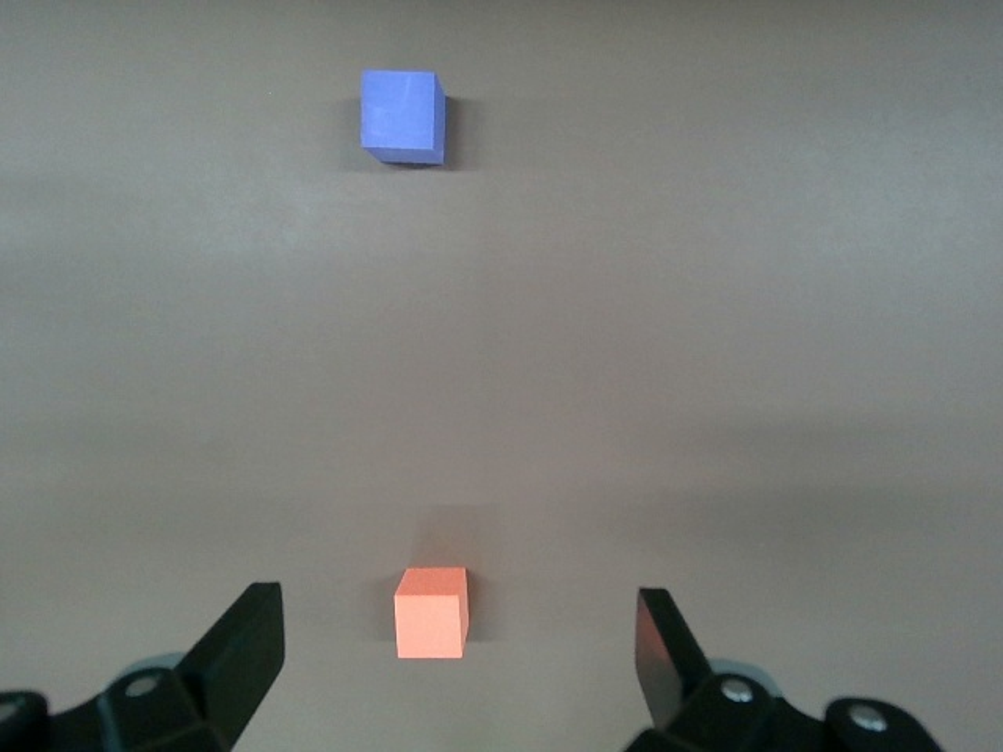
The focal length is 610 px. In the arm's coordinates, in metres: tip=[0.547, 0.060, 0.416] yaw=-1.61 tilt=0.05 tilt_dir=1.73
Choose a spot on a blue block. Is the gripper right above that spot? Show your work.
Blue block: pixel (401, 129)
Spot straight below the gripper: (511, 386)
Error right in the image ≈ -0.083 m
Error up in the image ≈ 0.219 m
Image right, in the arm's axes = (cos(yaw), sin(yaw)) = (cos(-1.61), sin(-1.61)) = (-0.039, -0.999)
Image up, in the arm's axes = (-sin(yaw), cos(yaw)) = (0.999, -0.039)
Move = error right × image right + error up × image up = -0.083 × (-0.039, -0.999) + 0.219 × (0.999, -0.039) = (0.222, 0.074) m
Target = tip + move = (0.547, 0.060) + (0.222, 0.074) = (0.769, 0.134) m
Distance to move = √(0.222² + 0.074²) = 0.234 m
Lined up (within 0.02 m)? 0.234 ≥ 0.02, so no
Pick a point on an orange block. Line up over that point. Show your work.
Orange block: pixel (430, 599)
Spot straight below the gripper: (511, 386)
Error right in the image ≈ -0.076 m
Error up in the image ≈ -0.187 m
Image right, in the arm's axes = (cos(yaw), sin(yaw)) = (cos(-1.61), sin(-1.61)) = (-0.039, -0.999)
Image up, in the arm's axes = (-sin(yaw), cos(yaw)) = (0.999, -0.039)
Move = error right × image right + error up × image up = -0.076 × (-0.039, -0.999) + (-0.187) × (0.999, -0.039) = (-0.184, 0.083) m
Target = tip + move = (0.547, 0.060) + (-0.184, 0.083) = (0.363, 0.143) m
Distance to move = √((-0.184)² + 0.083²) = 0.202 m
Already lined up (within 0.02 m)? 0.202 ≥ 0.02, so no
